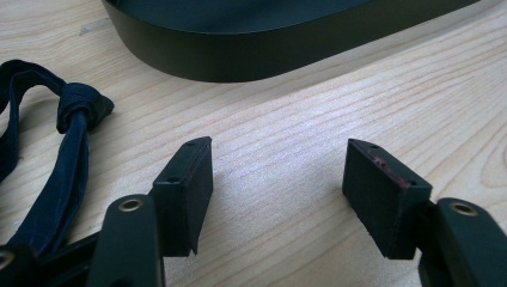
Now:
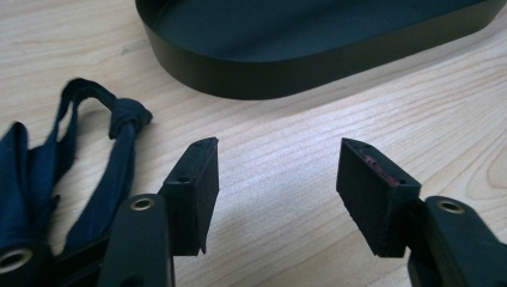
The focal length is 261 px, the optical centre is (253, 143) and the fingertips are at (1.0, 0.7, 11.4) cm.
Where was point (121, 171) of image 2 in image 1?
[70, 171]
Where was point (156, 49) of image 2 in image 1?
[118, 27]
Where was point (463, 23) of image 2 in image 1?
out of view
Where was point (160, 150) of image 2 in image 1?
[124, 144]
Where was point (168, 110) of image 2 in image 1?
[133, 97]
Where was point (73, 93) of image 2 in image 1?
[10, 79]
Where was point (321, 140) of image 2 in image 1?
[312, 125]
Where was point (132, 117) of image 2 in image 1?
[82, 105]
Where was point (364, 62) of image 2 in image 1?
[359, 36]
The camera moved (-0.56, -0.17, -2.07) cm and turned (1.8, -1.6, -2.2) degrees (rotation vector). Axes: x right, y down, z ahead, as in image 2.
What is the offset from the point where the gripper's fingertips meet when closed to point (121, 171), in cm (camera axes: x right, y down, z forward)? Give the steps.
In image 1: (70, 171)
Lens distortion: small
Corrected for the turn = (70, 171) rotated by (-1.8, 1.6, 2.2) degrees = (79, 172)
Disparity in x = 79 - 121 = -42 px
Pixels from centre = 79 - 253 = -174 px
Depth = (focal length * move right - pixels from centre * move ahead) / disparity = (261 * (-0.56) - (-174) * (-2.07)) / (-42) = (-146.16 - 360.18) / (-42) = -506.34 / (-42) = 12.1 cm
Right of the camera = (x - centre x) * depth / focal length = (121 - 253) * 12.1 / 261 = -6.1 cm
Down from the camera = (y - centre y) * depth / focal length = (171 - 143) * 12.1 / 261 = 1.3 cm
Offset = (right, down, depth) - fingertips = (-6.1, 1.3, 12.1) - (1.0, 0.7, 11.4) = (-7.1, 0.6, 0.7) cm
Between the fingers? no
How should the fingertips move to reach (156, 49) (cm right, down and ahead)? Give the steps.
In image 1: (118, 27)
Lens distortion: small
Corrected for the turn = (118, 27) rotated by (-1.8, 1.6, 2.2) degrees = (133, 33)
Disparity in x = 133 - 156 = -23 px
Pixels from centre = 133 - 253 = -120 px
Depth = (focal length * move right - pixels from centre * move ahead) / disparity = (261 * (-0.56) - (-120) * (-2.07)) / (-23) = (-146.16 - 248.4) / (-23) = -394.56 / (-23) = 17.2 cm
Right of the camera ≈ -6.5 cm
Down from the camera ≈ -6.2 cm
Offset = (right, down, depth) - fingertips = (-6.5, -6.2, 17.2) - (1.0, 0.7, 11.4) = (-7.5, -6.9, 5.8) cm
Between the fingers? no
